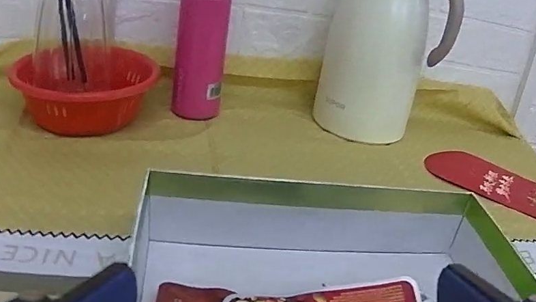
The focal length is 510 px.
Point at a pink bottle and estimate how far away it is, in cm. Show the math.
Position in the image: (204, 37)
Opposite edges: (176, 35), (226, 41)
Apparent size = √((226 − 176)² + (41 − 35)²) = 50 px
Real size ≈ 6.3 cm
Depth = focal length × real size ÷ apparent size = 510 × 6.3 ÷ 50 = 64.3 cm
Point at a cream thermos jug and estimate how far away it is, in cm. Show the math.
Position in the image: (383, 44)
Opposite edges: (330, 23), (439, 63)
Apparent size = √((439 − 330)² + (63 − 23)²) = 116 px
Real size ≈ 15.0 cm
Depth = focal length × real size ÷ apparent size = 510 × 15.0 ÷ 116 = 65.9 cm
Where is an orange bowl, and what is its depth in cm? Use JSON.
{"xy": [83, 100], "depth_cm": 49.8}
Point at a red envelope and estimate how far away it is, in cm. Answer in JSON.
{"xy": [506, 191], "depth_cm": 60.3}
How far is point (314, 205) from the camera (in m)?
0.411
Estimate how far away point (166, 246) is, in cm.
40.4
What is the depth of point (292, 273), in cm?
40.4
